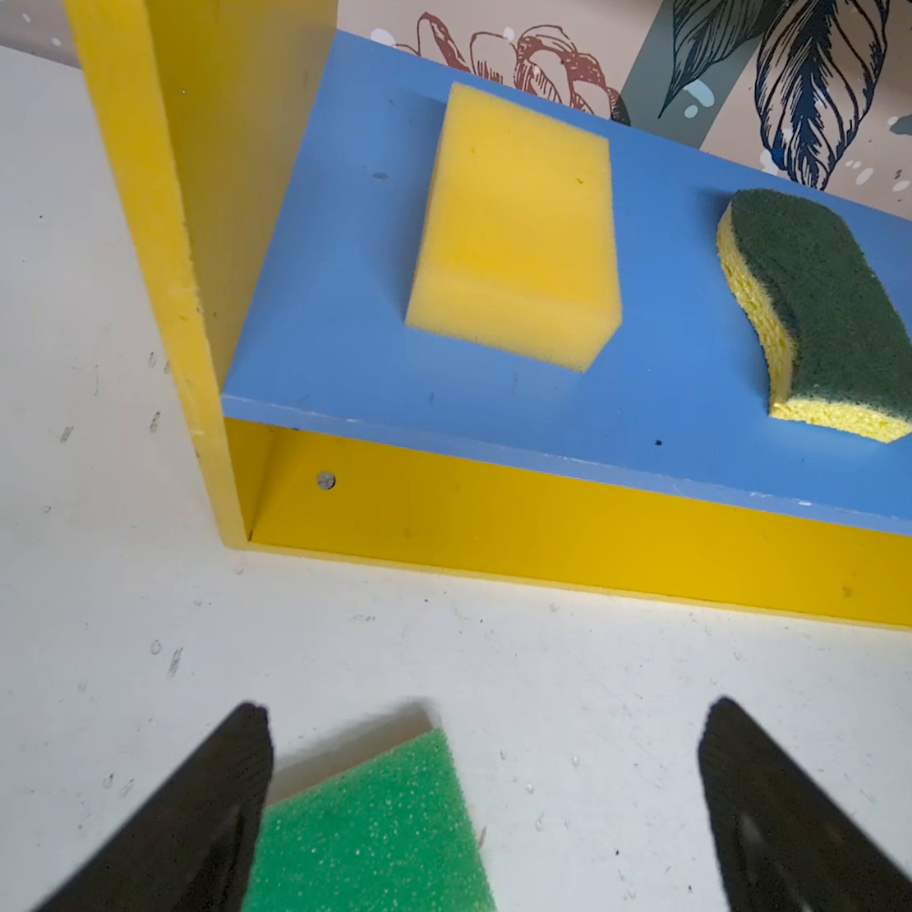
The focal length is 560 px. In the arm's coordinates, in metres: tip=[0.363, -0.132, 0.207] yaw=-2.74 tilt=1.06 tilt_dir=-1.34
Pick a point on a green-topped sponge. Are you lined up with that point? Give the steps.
Green-topped sponge: pixel (370, 832)
Spot straight below the gripper: (355, 766)
Error right in the picture ≈ 0.008 m
Error up in the picture ≈ -0.022 m
Picture right, in the arm's axes = (cos(yaw), sin(yaw)) = (cos(-2.74), sin(-2.74)) = (-0.920, -0.391)
Picture up, in the arm's axes = (-sin(yaw), cos(yaw)) = (0.391, -0.920)
Move = error right · picture right + error up · picture up = 0.008 · (-0.920, -0.391) + (-0.022) · (0.391, -0.920) = (-0.016, 0.017) m
New position = tip + move = (0.363, -0.132) + (-0.016, 0.017) = (0.347, -0.115) m
Distance to move = √((-0.016)² + 0.017²) = 0.023 m
Lined up (within 0.02 m)? 0.023 ≥ 0.02, so no
